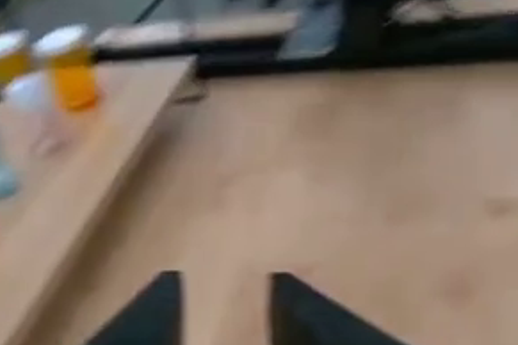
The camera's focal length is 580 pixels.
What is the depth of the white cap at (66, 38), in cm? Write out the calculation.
True size: about 5.5 cm
Opposite edges: (33, 52), (88, 29)
Size in the image = sqrt((88 - 33)^2 + (52 - 29)^2) = 60 px
Distance from the camera = focal length * true size / size in the image = 580 * 5.5 / 60 = 53.2 cm
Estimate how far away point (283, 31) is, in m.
0.668
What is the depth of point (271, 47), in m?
0.642
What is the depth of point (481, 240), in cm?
36.8
